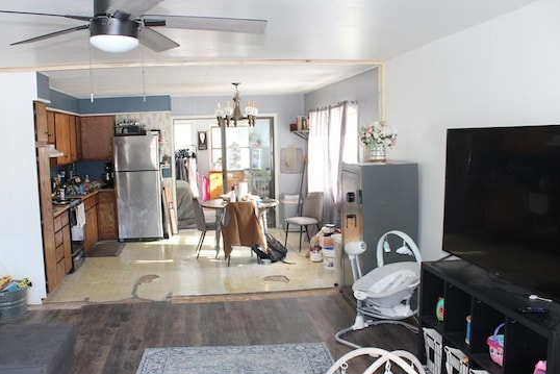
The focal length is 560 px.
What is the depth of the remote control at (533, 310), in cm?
260.4
